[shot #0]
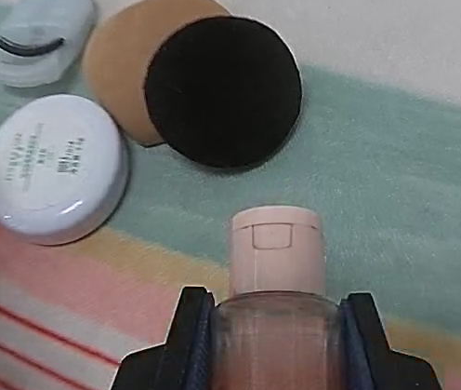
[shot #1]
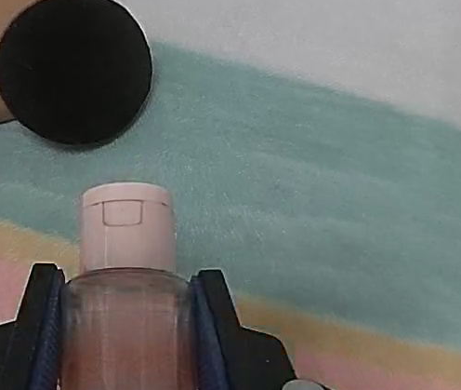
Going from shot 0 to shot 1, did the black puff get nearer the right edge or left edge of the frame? left edge
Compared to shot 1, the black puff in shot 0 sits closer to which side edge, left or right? right
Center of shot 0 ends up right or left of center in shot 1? left
